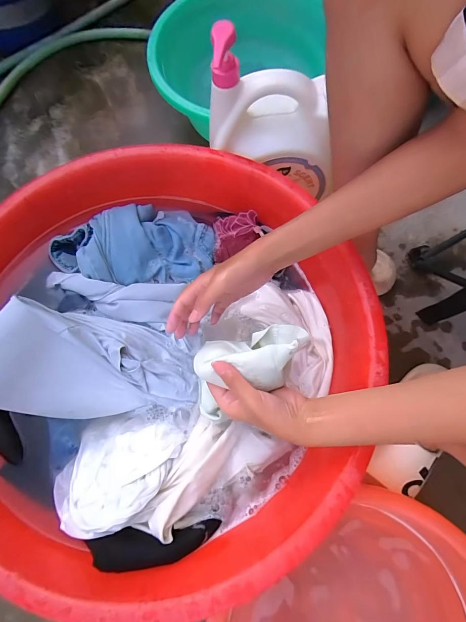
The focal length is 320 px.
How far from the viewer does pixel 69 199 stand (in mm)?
488

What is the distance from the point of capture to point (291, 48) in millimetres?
666

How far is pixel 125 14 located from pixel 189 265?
2.796 ft

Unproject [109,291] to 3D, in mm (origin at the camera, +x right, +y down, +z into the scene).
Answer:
(-176, -28, 450)

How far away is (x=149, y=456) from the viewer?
391 millimetres

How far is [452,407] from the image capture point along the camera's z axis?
27.0 cm

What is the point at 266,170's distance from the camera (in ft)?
1.495

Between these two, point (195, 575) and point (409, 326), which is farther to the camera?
point (409, 326)

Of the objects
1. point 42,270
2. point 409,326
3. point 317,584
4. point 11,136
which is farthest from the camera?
point 11,136

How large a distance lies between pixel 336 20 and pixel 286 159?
0.712 feet

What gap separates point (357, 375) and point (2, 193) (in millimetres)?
789

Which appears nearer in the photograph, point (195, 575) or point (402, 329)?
point (195, 575)

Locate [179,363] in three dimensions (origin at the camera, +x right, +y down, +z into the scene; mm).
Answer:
(-75, 74, 446)

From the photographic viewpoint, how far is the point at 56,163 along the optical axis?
72.0cm

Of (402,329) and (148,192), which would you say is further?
(402,329)

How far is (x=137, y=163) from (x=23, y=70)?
597 mm

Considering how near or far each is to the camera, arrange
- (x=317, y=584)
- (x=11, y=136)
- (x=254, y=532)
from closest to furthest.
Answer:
(x=254, y=532)
(x=317, y=584)
(x=11, y=136)

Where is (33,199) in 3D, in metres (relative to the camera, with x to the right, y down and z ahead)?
(-0.291, -0.163, 0.462)

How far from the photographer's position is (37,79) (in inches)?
30.29

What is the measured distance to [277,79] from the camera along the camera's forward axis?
0.416 meters

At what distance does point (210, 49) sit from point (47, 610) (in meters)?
0.914

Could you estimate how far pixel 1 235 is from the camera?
455 mm

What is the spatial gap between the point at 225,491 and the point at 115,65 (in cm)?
97.3
